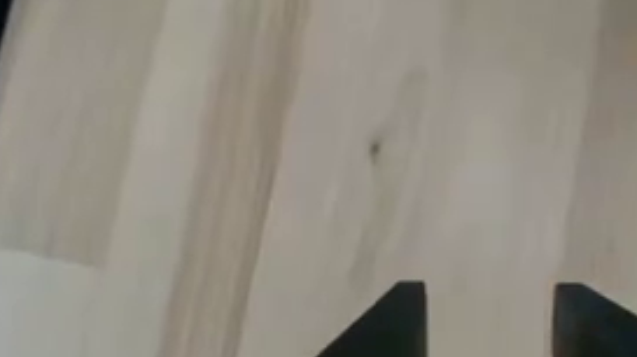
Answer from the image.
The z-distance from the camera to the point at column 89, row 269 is 248 millimetres.
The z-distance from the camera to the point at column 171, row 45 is 254 millimetres.
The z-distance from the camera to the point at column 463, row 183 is 238 millimetres.
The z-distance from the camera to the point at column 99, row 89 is 255 millimetres.
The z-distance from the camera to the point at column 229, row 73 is 251 millimetres.
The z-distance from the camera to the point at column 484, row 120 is 240 millimetres.
